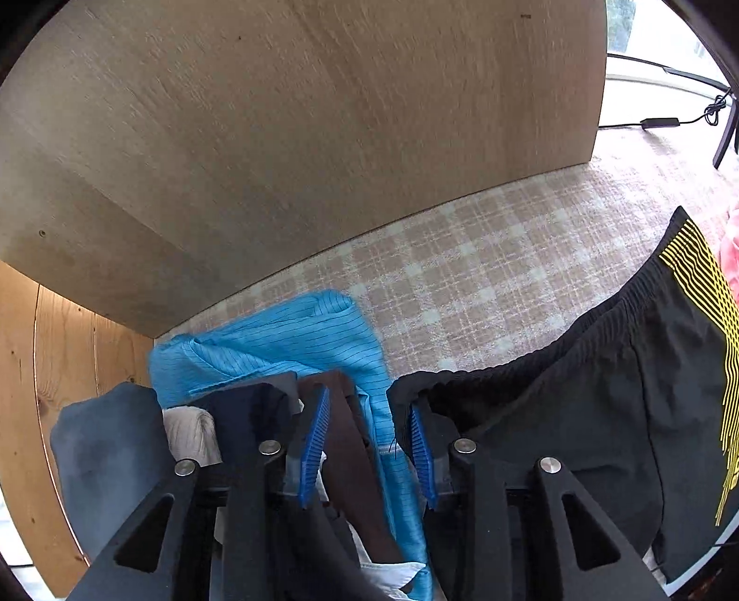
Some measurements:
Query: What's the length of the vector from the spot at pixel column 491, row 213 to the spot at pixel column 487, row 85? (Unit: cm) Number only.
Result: 9.9
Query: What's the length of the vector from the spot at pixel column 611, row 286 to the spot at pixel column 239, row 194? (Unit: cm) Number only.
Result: 28.4
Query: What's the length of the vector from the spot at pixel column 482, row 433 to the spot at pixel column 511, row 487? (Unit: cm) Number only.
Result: 9.5
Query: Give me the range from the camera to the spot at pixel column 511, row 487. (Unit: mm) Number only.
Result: 58
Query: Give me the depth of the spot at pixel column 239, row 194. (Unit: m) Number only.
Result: 0.178
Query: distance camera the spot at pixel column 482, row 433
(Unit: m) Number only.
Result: 0.144
